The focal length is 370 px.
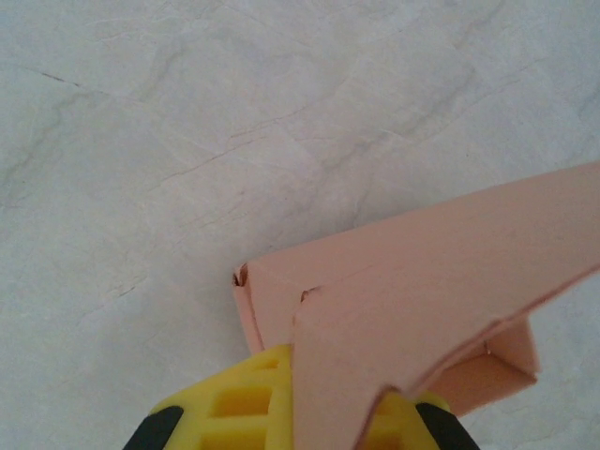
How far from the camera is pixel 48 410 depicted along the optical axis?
0.570ft

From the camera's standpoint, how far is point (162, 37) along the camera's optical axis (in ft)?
0.674

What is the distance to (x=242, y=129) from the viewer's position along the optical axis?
0.711ft

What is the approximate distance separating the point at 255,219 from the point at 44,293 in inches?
4.41

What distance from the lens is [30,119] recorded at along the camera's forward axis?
0.593 feet

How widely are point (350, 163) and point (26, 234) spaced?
0.183 m

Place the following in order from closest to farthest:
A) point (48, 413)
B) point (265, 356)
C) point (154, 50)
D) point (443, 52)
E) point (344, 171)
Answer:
point (265, 356)
point (48, 413)
point (154, 50)
point (344, 171)
point (443, 52)

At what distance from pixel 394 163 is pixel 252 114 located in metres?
0.101

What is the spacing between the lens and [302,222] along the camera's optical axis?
225 millimetres

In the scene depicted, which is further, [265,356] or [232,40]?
[232,40]

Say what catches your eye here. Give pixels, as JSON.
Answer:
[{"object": "raised card panel", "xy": [412, 309]}]

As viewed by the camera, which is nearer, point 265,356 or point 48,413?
point 265,356

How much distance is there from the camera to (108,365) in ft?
0.603

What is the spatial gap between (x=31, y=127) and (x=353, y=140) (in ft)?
0.591

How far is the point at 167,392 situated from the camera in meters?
0.192

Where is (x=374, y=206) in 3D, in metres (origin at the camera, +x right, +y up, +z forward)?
(0.053, 0.013, 0.243)

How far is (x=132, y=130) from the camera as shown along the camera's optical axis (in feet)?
0.644

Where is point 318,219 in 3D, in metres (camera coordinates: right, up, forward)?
(0.015, 0.004, 0.228)
